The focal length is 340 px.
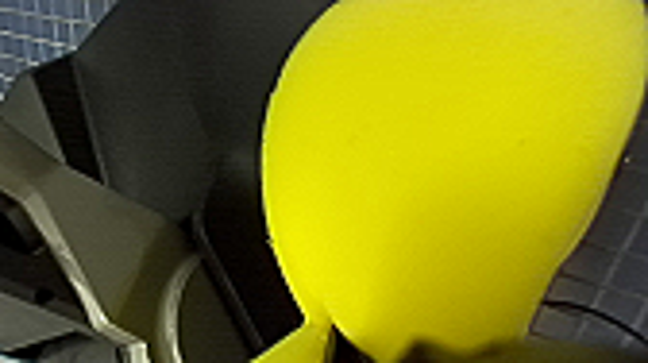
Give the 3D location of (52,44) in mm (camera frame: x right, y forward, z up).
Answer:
(-587, 746, 313)

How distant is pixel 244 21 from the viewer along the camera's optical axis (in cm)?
24.7

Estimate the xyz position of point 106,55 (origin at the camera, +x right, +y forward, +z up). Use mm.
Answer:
(-234, 375, 144)

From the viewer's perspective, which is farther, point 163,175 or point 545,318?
point 545,318

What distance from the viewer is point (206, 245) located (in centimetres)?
22.3

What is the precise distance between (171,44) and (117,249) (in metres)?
0.21

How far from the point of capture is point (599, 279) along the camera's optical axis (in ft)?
1.52

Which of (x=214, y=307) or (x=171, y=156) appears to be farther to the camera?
(x=171, y=156)

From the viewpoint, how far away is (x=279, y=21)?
0.24 metres

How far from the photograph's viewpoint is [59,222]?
0.19m

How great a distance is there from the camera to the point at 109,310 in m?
0.18

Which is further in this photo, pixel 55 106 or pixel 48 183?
pixel 55 106

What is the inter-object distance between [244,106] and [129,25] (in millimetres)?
205

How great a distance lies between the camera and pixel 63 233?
187 millimetres

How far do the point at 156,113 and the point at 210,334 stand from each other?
0.763ft

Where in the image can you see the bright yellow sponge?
[433,175]

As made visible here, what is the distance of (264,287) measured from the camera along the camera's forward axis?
9.43 inches
